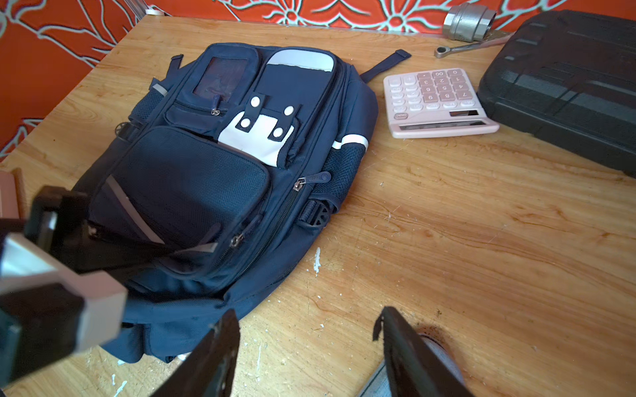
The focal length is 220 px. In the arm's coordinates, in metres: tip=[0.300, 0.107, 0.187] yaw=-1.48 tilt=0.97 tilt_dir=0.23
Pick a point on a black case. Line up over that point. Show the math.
Black case: pixel (567, 86)
Going straight down, the gripper lands at: (339, 316)
Offset right in the picture ~ 0.257 m
Offset up in the picture ~ 0.198 m
Picture right, in the arm's axes = (cos(yaw), sin(yaw)) = (cos(-1.48), sin(-1.48)) = (0.091, -0.996)
Picture up, in the arm's axes = (-sin(yaw), cos(yaw)) = (0.996, 0.091)
Move = offset right * picture right + offset up * picture up = 0.257 * (0.091, -0.996) + 0.198 * (0.996, 0.091) = (0.221, -0.238) m
New position = tip + move = (0.300, 0.107) + (0.221, -0.238) = (0.521, -0.131) m
Length of the move = sqrt(0.221**2 + (-0.238)**2) = 0.325 m
Lined up to begin with (within 0.02 m)? 0.325 >= 0.02, so no
